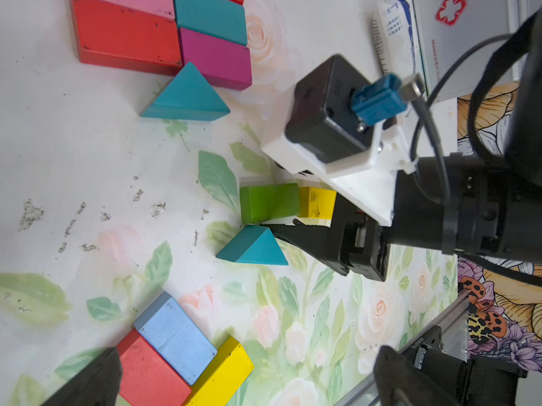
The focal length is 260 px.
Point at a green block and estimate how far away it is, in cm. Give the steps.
Location: (268, 202)
Edges: (268, 185), (271, 219)
Apparent size = √((271 − 268)² + (219 − 185)²) = 34 px
Actual size ≈ 2.9 cm
Depth = focal length × actual size ÷ apparent size = 260 × 2.9 ÷ 34 = 22.2 cm
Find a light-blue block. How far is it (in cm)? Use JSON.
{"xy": [165, 325], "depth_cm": 17.8}
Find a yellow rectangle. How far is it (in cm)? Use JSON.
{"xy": [229, 369], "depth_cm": 21.1}
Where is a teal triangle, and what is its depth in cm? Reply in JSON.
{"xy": [188, 100], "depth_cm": 16.9}
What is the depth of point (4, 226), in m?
0.138
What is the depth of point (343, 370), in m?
0.330
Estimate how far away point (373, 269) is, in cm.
18.2
